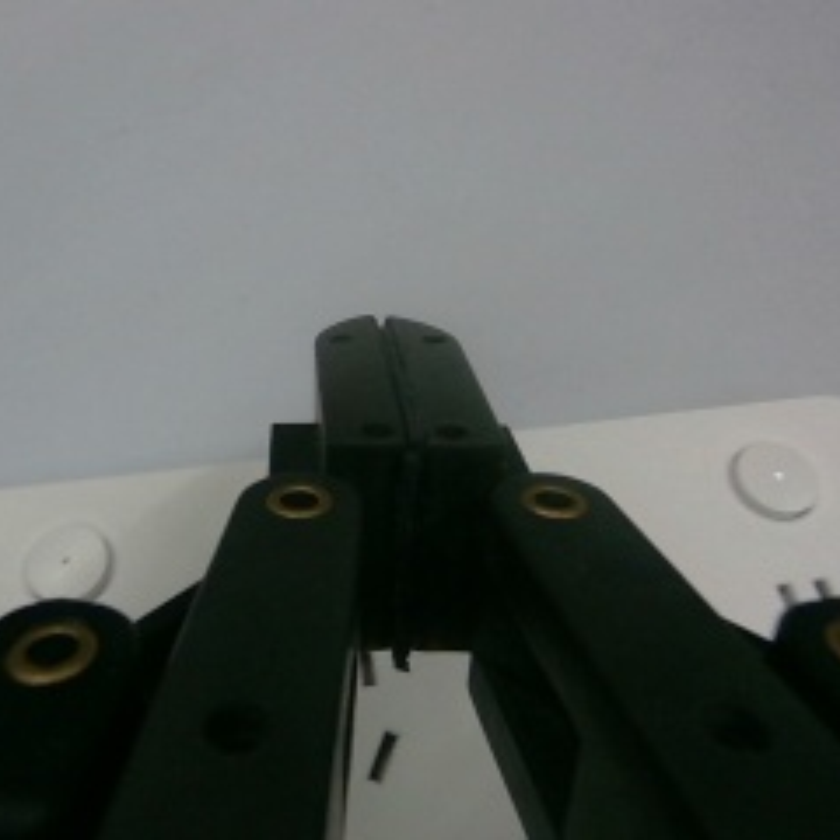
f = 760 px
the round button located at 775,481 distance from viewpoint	5 in
